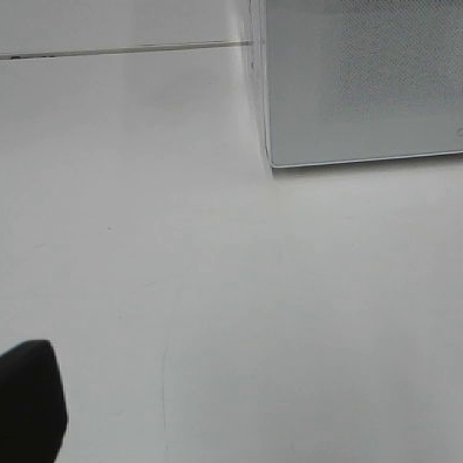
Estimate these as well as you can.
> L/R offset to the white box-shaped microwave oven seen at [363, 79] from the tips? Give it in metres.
Right by 0.06 metres
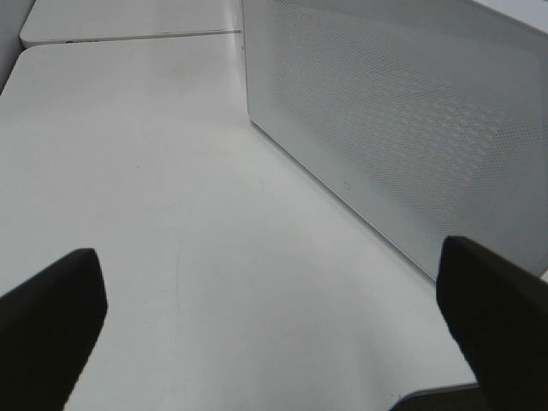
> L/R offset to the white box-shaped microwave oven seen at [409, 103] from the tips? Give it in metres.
Right by 0.10 metres
